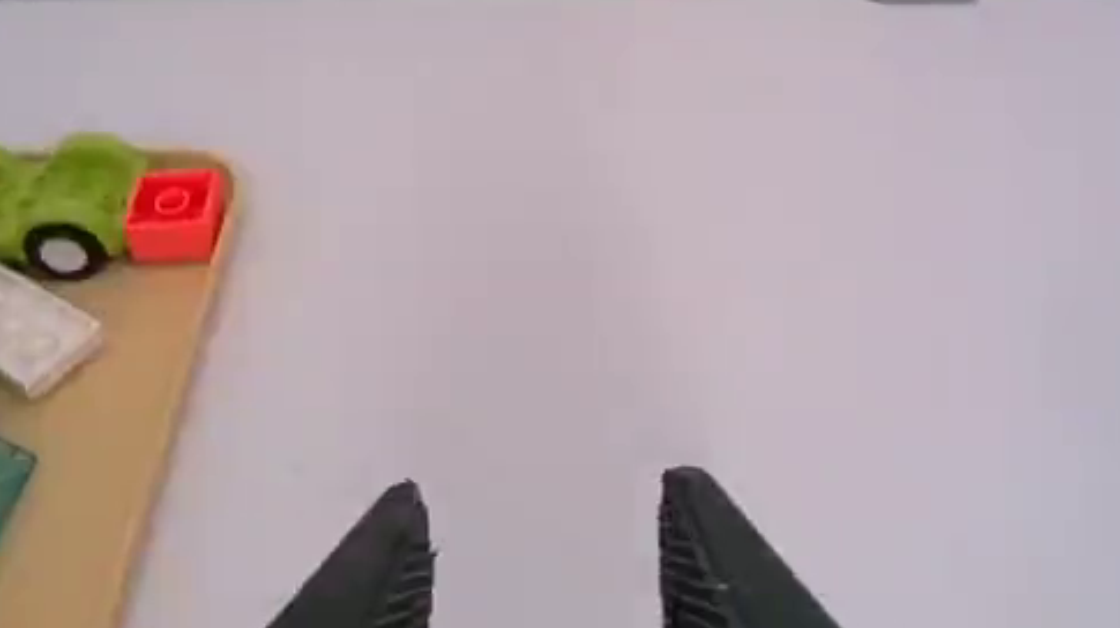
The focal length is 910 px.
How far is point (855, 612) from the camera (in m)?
0.261
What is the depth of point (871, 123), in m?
0.439
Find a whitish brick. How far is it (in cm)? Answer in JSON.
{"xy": [19, 322], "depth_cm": 32.1}
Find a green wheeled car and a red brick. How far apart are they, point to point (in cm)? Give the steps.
Green wheeled car: pixel (12, 199), depth ≈ 35.4 cm
Red brick: pixel (174, 213), depth ≈ 35.4 cm
Gap in the image plane ≈ 6.5 cm
Depth gap = 35.4 - 35.4 = 0.0 cm
Straight-line distance = √(gap in the image plane² + depth gap²) = √(6.5² + 0.0²) = 6.5 cm
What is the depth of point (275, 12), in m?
0.520
